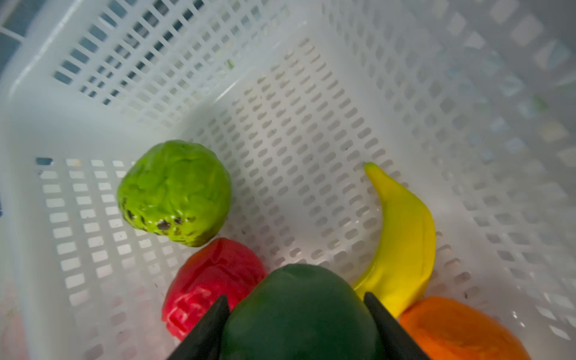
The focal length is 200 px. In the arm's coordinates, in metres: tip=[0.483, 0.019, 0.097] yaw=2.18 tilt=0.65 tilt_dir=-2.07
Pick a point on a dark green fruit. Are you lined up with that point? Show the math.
Dark green fruit: pixel (299, 317)
Going straight down, the gripper lands at: (291, 301)
Gap right in the picture ≈ 0.012 m
Gap up in the picture ≈ 0.007 m, after correcting for the viewing angle (in raw pixels, the point is below the landing spot)
Picture right, in the arm's axes = (cos(yaw), sin(yaw)) = (cos(2.18), sin(2.18)) = (-0.572, 0.820)
Picture up, in the arm's axes = (-sin(yaw), cos(yaw)) = (-0.820, -0.572)
Move = gap right × picture right + gap up × picture up = 0.012 × (-0.572, 0.820) + 0.007 × (-0.820, -0.572) = (-0.013, 0.006) m
New position = tip + move = (0.483, 0.019) + (-0.013, 0.006) = (0.470, 0.025) m
Length of the move = √((-0.013)² + 0.006²) = 0.014 m
Lined up (within 0.02 m)? 0.014 < 0.02, so yes
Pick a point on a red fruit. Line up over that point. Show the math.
Red fruit: pixel (211, 281)
Going straight down, the gripper lands at: (291, 301)
Gap right in the picture ≈ -0.054 m
Gap up in the picture ≈ 0.000 m
Picture right, in the arm's axes = (cos(yaw), sin(yaw)) = (cos(2.18), sin(2.18)) = (-0.572, 0.820)
Picture up, in the arm's axes = (-sin(yaw), cos(yaw)) = (-0.820, -0.572)
Move = gap right × picture right + gap up × picture up = -0.054 × (-0.572, 0.820) + 0.000 × (-0.820, -0.572) = (0.031, -0.044) m
New position = tip + move = (0.483, 0.019) + (0.031, -0.044) = (0.514, -0.025) m
Length of the move = √(0.031² + (-0.044)²) = 0.054 m
Lined up before the move (within 0.02 m)? 0.054 ≥ 0.02, so no
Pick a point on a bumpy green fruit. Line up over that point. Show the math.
Bumpy green fruit: pixel (175, 193)
Going straight down, the gripper lands at: (291, 301)
Gap right in the picture ≈ -0.084 m
Gap up in the picture ≈ 0.049 m
Picture right, in the arm's axes = (cos(yaw), sin(yaw)) = (cos(2.18), sin(2.18)) = (-0.572, 0.820)
Picture up, in the arm's axes = (-sin(yaw), cos(yaw)) = (-0.820, -0.572)
Move = gap right × picture right + gap up × picture up = -0.084 × (-0.572, 0.820) + 0.049 × (-0.820, -0.572) = (0.008, -0.097) m
New position = tip + move = (0.483, 0.019) + (0.008, -0.097) = (0.491, -0.078) m
Length of the move = √(0.008² + (-0.097)²) = 0.097 m
Lined up before the move (within 0.02 m)? 0.097 ≥ 0.02, so no
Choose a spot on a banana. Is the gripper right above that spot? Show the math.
Banana: pixel (401, 243)
Going straight down, the gripper lands at: (291, 301)
Gap right in the picture ≈ 0.056 m
Gap up in the picture ≈ 0.021 m
Picture right, in the arm's axes = (cos(yaw), sin(yaw)) = (cos(2.18), sin(2.18)) = (-0.572, 0.820)
Picture up, in the arm's axes = (-sin(yaw), cos(yaw)) = (-0.820, -0.572)
Move = gap right × picture right + gap up × picture up = 0.056 × (-0.572, 0.820) + 0.021 × (-0.820, -0.572) = (-0.049, 0.034) m
New position = tip + move = (0.483, 0.019) + (-0.049, 0.034) = (0.434, 0.053) m
Length of the move = √((-0.049)² + 0.034²) = 0.060 m
Lined up (within 0.02 m)? 0.060 ≥ 0.02, so no
